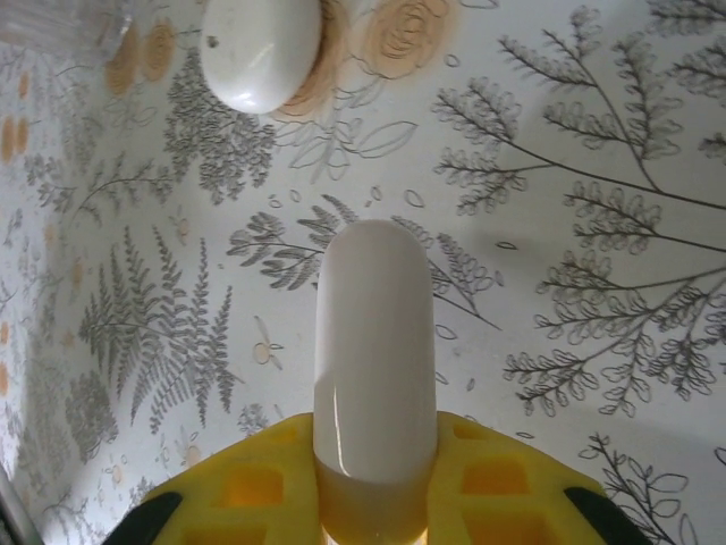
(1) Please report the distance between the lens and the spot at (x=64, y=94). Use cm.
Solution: About 29.1 centimeters from the camera.
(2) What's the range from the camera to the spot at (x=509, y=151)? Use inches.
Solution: 4.2 inches from the camera.
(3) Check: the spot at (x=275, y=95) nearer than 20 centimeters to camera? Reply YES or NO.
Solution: YES
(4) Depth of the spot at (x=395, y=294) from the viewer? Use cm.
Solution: Approximately 7.8 centimeters.
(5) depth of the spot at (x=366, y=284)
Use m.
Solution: It's about 0.078 meters away.
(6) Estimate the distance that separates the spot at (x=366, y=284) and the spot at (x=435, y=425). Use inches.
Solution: I get 1.1 inches.
